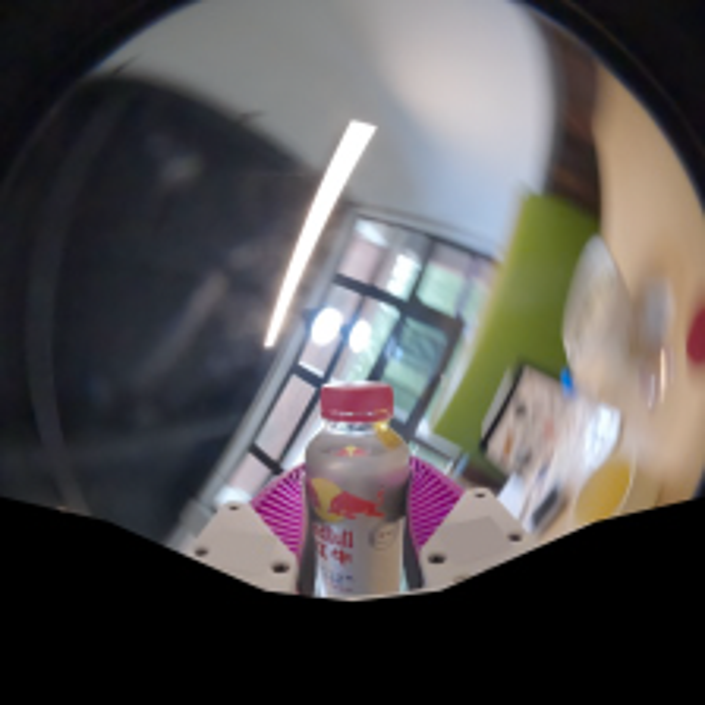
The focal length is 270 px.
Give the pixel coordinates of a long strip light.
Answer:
(316, 234)

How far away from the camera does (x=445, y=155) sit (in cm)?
165.0

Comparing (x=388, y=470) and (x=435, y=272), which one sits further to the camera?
(x=435, y=272)

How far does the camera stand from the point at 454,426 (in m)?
1.24

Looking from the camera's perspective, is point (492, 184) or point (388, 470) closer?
point (388, 470)

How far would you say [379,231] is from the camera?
11.173 ft

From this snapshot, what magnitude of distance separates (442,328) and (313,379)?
1666 mm

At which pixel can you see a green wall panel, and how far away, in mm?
(520, 300), 1112 mm

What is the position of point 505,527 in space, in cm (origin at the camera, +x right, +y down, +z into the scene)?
(5.3, 6.2, 6.9)

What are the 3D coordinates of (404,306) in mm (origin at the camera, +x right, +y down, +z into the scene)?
(592, -521, 3187)

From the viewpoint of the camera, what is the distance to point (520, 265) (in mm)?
1107

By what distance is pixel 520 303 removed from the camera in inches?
43.86

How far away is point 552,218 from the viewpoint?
1005 mm

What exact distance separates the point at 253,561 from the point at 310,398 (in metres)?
3.39

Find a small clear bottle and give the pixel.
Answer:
(357, 505)

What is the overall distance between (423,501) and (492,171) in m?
2.28

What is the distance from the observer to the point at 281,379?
3.45m

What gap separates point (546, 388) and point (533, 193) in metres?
1.15

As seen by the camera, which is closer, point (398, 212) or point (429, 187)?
point (429, 187)

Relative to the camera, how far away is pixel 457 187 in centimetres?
198.7
